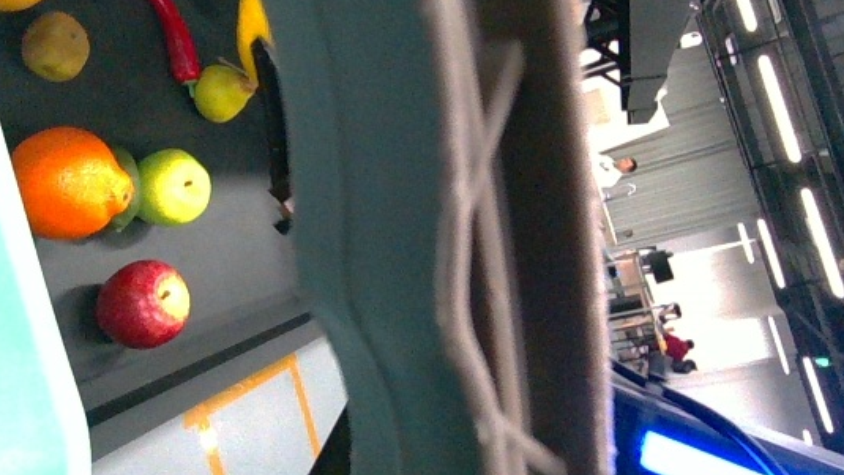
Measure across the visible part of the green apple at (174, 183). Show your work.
Physical size ≈ 7.5 cm
Edge pixels: (173, 225), (176, 149)
Apparent size = √((176 - 173)² + (225 - 149)²) = 76 px
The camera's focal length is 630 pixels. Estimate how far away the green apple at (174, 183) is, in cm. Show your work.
Distance = focal length × physical size / apparent size = 630 × 7.5 / 76 = 62.2 cm
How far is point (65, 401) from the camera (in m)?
0.202
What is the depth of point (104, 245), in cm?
58.3
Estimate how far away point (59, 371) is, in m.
0.202
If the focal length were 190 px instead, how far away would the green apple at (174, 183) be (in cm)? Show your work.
Distance = focal length × physical size / apparent size = 190 × 7.5 / 76 = 18.8 cm
